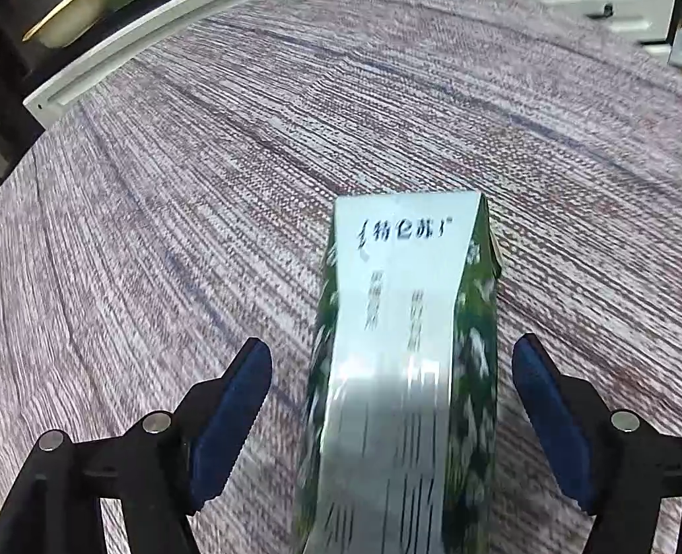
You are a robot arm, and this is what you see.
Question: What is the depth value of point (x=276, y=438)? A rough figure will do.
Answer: about 6 inches

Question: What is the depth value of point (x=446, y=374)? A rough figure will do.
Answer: about 4 inches

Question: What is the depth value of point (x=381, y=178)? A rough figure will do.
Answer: about 7 inches

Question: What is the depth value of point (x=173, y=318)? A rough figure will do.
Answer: about 7 inches

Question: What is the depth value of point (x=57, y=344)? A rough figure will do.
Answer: about 8 inches

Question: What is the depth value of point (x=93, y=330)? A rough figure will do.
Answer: about 8 inches

